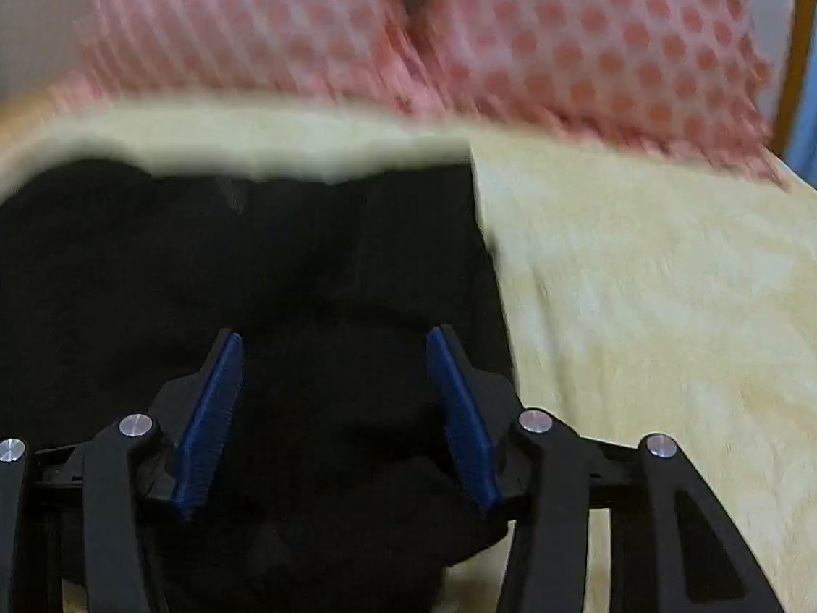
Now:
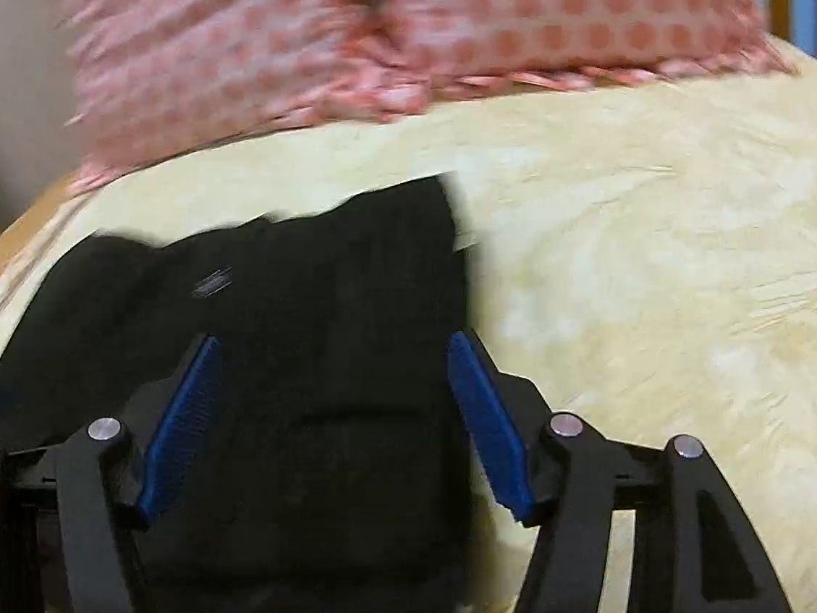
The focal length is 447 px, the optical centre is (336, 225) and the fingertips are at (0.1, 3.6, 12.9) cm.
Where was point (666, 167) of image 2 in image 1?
[663, 234]
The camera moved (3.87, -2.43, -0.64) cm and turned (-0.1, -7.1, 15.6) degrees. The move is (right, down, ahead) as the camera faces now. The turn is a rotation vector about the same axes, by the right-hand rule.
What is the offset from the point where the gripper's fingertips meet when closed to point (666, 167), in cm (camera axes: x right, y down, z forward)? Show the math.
Match in image 1: (663, 234)
Lens distortion: too large to triangulate
Depth ≈ 23.5 cm
Right of the camera ≈ 21.8 cm
Down from the camera ≈ -3.8 cm
Offset = (right, down, depth) − fingertips = (21.8, -3.8, 23.5) − (0.1, 3.6, 12.9) = (21.7, -7.4, 10.6) cm
If I closed now, would that point be between the fingertips? no
